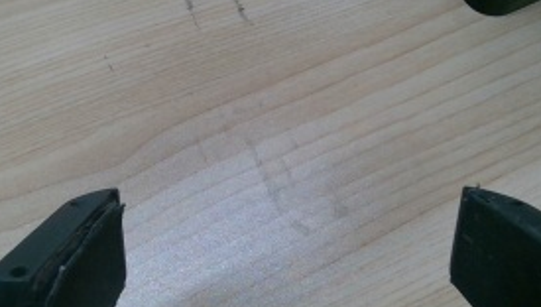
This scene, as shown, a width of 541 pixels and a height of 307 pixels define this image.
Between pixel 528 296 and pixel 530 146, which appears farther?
pixel 530 146

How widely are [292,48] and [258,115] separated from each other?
3.6cm

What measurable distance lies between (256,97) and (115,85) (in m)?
0.060

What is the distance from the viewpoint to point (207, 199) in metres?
0.160

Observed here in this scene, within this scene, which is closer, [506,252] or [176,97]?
[506,252]

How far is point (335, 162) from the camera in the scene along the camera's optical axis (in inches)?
6.62

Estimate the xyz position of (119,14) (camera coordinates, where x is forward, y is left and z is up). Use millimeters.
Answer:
(194, 69, 63)

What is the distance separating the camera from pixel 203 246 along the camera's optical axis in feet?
0.502

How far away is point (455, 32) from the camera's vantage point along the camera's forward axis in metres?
0.195

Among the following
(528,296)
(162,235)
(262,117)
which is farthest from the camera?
(262,117)

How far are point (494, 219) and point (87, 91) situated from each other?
157mm

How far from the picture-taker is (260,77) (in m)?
0.183

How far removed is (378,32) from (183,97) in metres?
0.089

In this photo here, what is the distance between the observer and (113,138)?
16.9 centimetres

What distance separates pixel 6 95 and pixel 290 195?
0.416 ft

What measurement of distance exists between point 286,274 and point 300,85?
0.078 meters

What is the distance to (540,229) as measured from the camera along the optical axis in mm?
78

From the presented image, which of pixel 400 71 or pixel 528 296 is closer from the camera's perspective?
pixel 528 296

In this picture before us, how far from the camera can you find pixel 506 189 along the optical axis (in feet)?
0.543

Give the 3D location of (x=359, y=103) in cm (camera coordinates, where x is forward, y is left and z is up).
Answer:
(17.9, -3.6, 2.0)

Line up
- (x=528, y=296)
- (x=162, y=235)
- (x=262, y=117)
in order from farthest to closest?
(x=262, y=117) → (x=162, y=235) → (x=528, y=296)

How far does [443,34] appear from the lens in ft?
0.637

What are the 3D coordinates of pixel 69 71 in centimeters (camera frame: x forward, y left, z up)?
(18.1, 8.7, 3.5)
